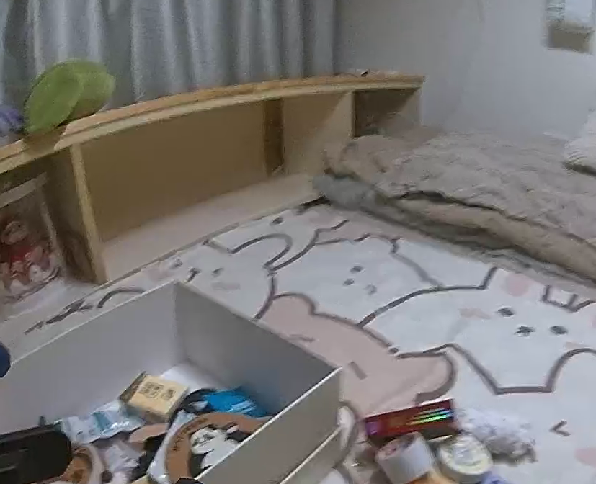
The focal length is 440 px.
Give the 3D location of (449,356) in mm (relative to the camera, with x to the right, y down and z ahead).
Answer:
(196, 146, 541)

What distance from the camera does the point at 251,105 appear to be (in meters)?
1.216

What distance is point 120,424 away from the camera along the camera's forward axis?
1.405 feet

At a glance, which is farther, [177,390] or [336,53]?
[336,53]

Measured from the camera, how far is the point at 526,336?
0.557 metres

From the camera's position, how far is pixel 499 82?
114.6 cm

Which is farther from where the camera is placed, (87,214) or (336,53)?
(336,53)

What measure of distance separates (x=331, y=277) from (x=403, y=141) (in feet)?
1.570

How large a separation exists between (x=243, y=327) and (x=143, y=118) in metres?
0.470

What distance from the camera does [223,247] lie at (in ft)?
2.855

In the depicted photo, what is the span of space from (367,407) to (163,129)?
84.5 centimetres

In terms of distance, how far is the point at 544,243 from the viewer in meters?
0.744

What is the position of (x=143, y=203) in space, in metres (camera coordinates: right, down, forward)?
(-0.375, -0.108, 1.042)

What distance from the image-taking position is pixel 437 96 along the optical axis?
1.303m

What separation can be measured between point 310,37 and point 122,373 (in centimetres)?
121.7

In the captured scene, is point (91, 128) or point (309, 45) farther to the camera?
point (309, 45)

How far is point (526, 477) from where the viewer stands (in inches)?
13.33
